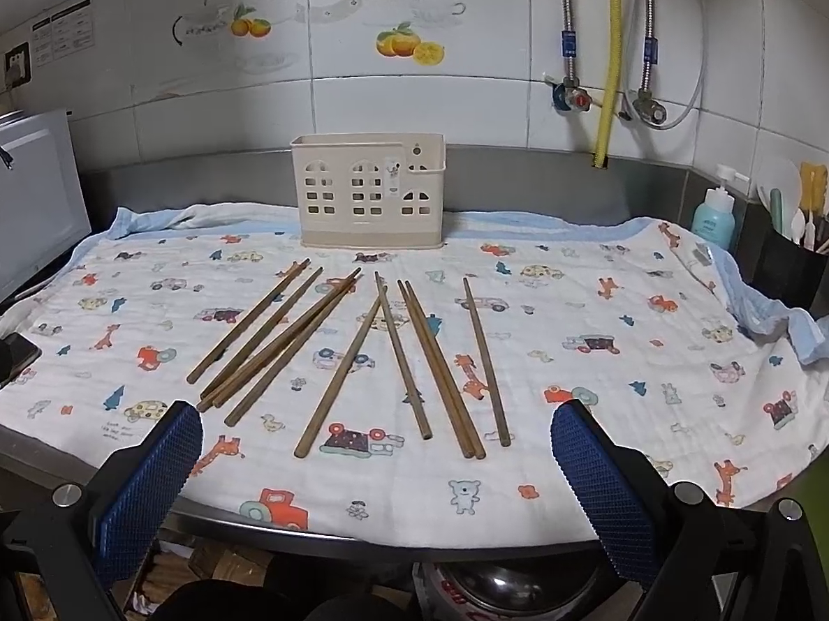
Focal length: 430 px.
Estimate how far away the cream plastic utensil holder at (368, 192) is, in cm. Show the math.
Actual span ≈ 19.1 cm
Opposite edges: (295, 191), (443, 191)
Span in pixels = 443 - 295 = 148 px
Depth = focal length × actual span / span in pixels = 430 × 19.1 / 148 = 55.5 cm
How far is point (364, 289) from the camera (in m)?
0.481
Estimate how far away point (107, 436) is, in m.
0.287
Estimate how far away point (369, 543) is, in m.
0.221
